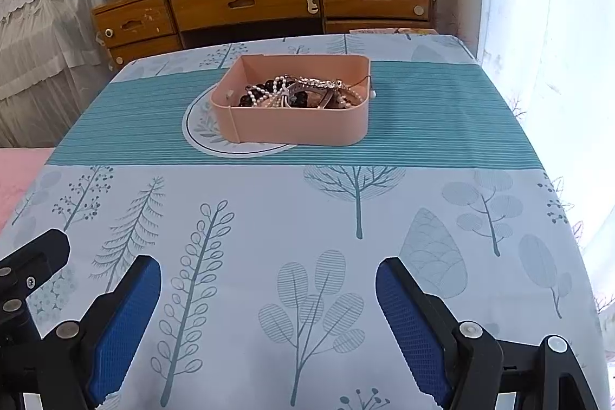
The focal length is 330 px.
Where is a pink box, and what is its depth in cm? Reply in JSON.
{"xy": [243, 124], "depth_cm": 36.0}
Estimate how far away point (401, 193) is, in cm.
28.9
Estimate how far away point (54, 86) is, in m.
1.180
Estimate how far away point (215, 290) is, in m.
0.254
